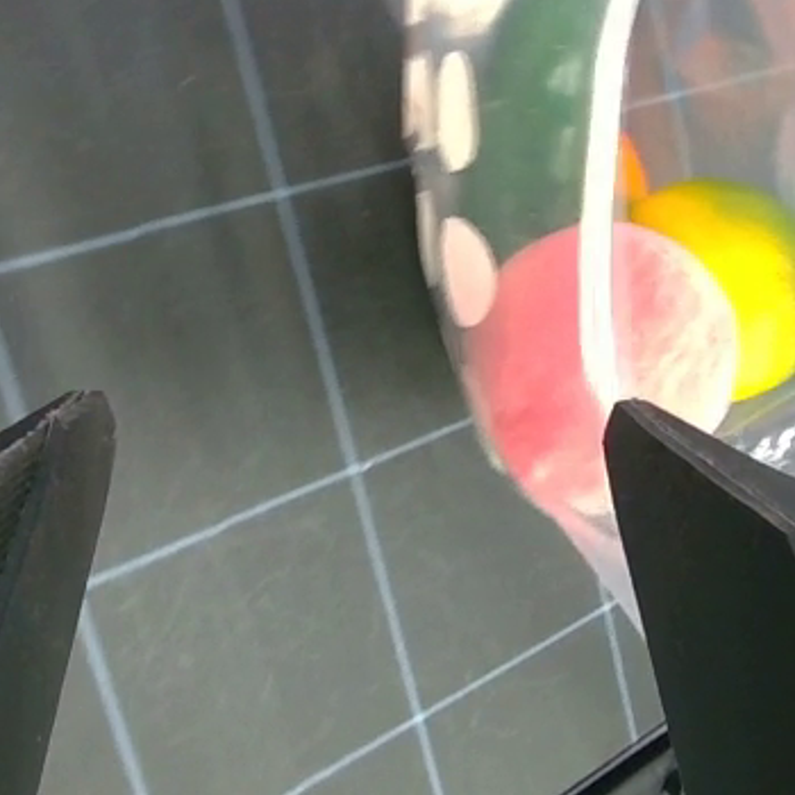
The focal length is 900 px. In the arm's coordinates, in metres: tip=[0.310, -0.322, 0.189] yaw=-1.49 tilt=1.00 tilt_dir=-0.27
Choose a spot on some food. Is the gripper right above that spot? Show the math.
Food: pixel (743, 235)
Going straight down, the gripper lands at: (122, 385)
Gap right in the image ≈ 0.152 m
Gap up in the image ≈ 0.046 m
Image right, in the arm's axes = (cos(yaw), sin(yaw)) = (cos(-1.49), sin(-1.49)) = (0.081, -0.997)
Image up, in the arm's axes = (-sin(yaw), cos(yaw)) = (0.997, 0.081)
Move = gap right × image right + gap up × image up = 0.152 × (0.081, -0.997) + 0.046 × (0.997, 0.081) = (0.058, -0.148) m
New position = tip + move = (0.310, -0.322) + (0.058, -0.148) = (0.368, -0.470) m
Length of the move = √(0.058² + (-0.148)²) = 0.159 m
Lined up (within 0.02 m)? 0.159 ≥ 0.02, so no
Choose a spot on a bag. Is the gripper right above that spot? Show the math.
Bag: pixel (737, 280)
Going straight down, the gripper lands at: (122, 385)
Gap right in the image ≈ 0.145 m
Gap up in the image ≈ 0.032 m
Image right, in the arm's axes = (cos(yaw), sin(yaw)) = (cos(-1.49), sin(-1.49)) = (0.081, -0.997)
Image up, in the arm's axes = (-sin(yaw), cos(yaw)) = (0.997, 0.081)
Move = gap right × image right + gap up × image up = 0.145 × (0.081, -0.997) + 0.032 × (0.997, 0.081) = (0.044, -0.142) m
New position = tip + move = (0.310, -0.322) + (0.044, -0.142) = (0.354, -0.464) m
Length of the move = √(0.044² + (-0.142)²) = 0.149 m
Lined up (within 0.02 m)? 0.149 ≥ 0.02, so no
